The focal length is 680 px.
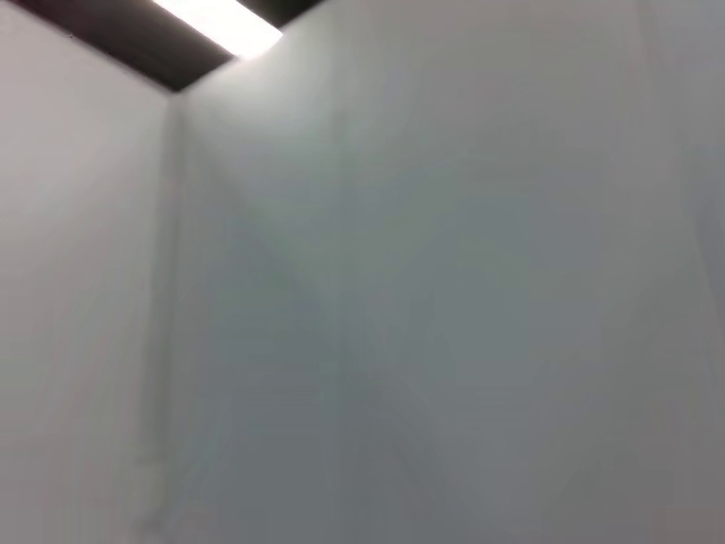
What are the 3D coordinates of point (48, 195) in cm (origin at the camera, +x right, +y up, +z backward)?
(-34.8, 8.5, -74.9)

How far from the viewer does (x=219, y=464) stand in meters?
0.717

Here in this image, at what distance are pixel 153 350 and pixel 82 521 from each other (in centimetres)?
19.9

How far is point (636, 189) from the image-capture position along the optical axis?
1.512 ft

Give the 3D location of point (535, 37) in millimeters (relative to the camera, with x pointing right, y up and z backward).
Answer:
(128, 182, -535)

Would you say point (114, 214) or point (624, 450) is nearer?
point (624, 450)

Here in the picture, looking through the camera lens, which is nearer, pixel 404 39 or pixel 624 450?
pixel 624 450

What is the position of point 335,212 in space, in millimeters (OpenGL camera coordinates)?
(-33, 59, -664)

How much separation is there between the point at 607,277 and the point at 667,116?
0.367 feet

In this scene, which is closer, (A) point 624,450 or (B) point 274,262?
(A) point 624,450

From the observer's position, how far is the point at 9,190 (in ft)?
2.356

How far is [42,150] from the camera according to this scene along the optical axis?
75.2 centimetres

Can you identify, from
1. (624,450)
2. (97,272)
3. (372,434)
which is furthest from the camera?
(97,272)

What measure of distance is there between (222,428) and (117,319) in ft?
0.611

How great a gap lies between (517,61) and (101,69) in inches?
20.36

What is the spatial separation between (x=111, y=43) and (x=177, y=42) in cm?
18.4

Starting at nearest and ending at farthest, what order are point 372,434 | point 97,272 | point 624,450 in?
point 624,450
point 372,434
point 97,272

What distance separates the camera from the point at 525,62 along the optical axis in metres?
0.537

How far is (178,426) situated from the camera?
2.557ft

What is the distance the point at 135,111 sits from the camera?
844 millimetres

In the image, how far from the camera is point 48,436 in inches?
27.66

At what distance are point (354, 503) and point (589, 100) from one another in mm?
374

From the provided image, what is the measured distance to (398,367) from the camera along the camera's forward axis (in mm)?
576
